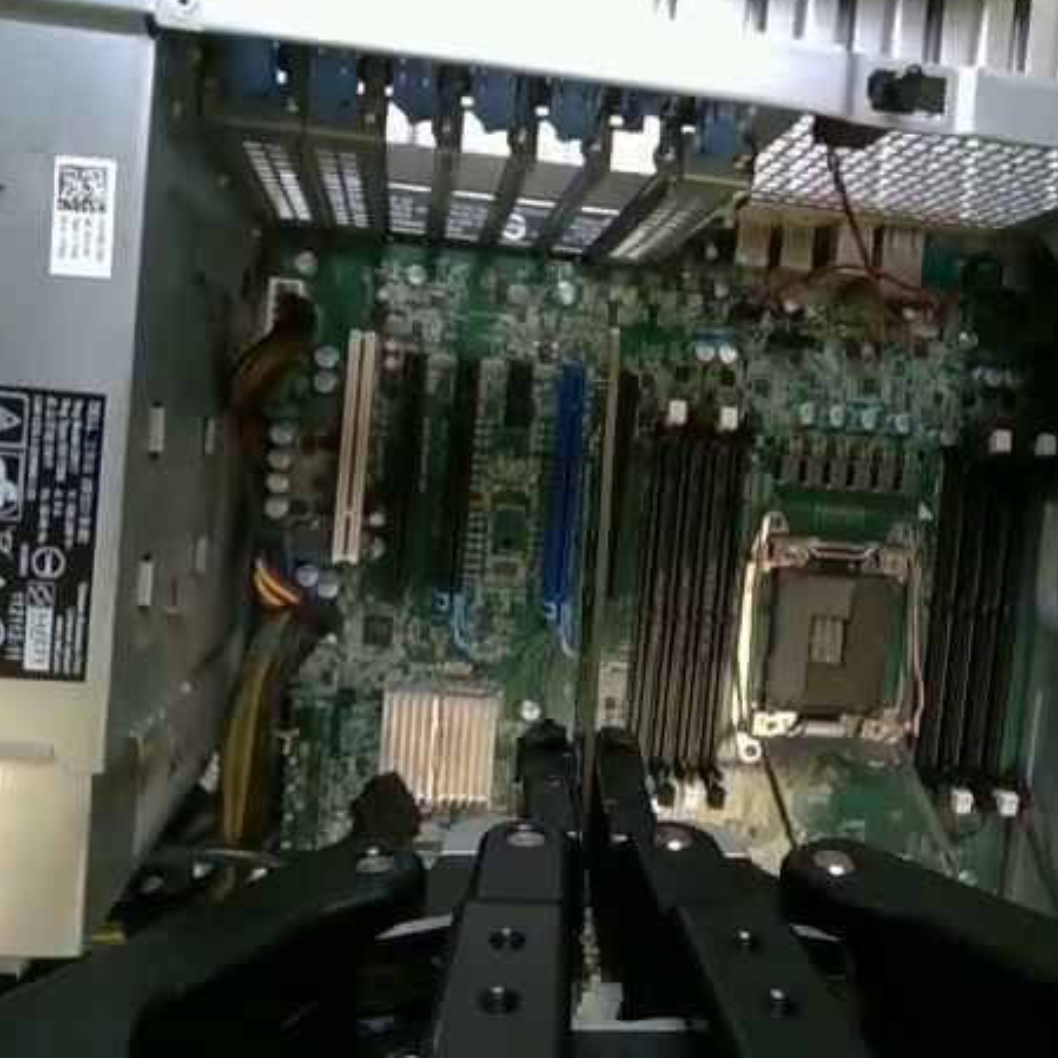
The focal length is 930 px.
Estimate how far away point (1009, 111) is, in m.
0.222
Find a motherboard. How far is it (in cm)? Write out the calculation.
Position in the image: (583, 493)
Edges: (261, 537), (934, 554)
Apparent size = sqrt((934 - 261)^2 + (554 - 537)^2) = 673 px
True size: about 27.4 cm
Distance = focal length * true size / apparent size = 930 * 27.4 / 673 = 37.9 cm
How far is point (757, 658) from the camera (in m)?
0.378
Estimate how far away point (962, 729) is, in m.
0.388
